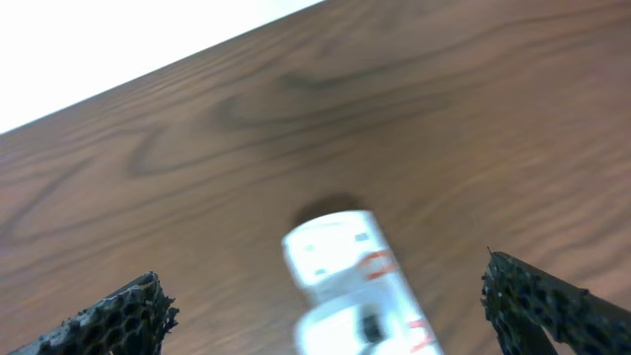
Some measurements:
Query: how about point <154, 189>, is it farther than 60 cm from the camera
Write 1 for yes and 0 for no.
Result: 0
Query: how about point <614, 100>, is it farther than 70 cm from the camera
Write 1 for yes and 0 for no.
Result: 0
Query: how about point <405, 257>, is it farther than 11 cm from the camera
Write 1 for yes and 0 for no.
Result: 1
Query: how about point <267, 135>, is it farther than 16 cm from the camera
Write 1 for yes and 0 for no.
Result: 1
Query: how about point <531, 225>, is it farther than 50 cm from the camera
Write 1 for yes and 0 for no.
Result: 0
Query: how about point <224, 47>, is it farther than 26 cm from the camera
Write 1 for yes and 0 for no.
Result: 1
